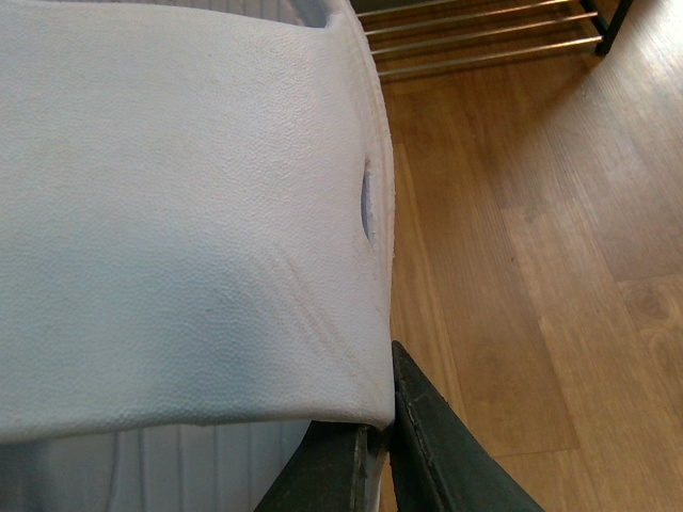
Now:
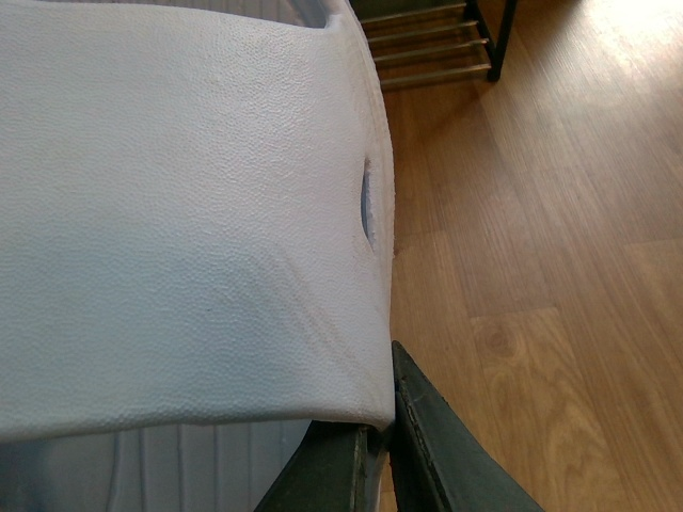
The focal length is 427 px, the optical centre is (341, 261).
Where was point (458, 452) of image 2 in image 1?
on the gripper
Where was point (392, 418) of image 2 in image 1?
on the gripper
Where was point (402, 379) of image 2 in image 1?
on the gripper
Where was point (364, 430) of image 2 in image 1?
on the gripper
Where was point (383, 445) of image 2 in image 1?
on the gripper
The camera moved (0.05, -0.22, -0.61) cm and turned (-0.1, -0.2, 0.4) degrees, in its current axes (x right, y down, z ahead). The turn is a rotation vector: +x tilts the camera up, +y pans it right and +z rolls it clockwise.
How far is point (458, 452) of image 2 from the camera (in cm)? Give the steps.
In image 1: it moves with the camera, so can't triangulate
Depth by eye: about 6.5 cm
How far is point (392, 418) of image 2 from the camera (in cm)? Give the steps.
In image 1: it moves with the camera, so can't triangulate
Depth by eye: about 7.3 cm
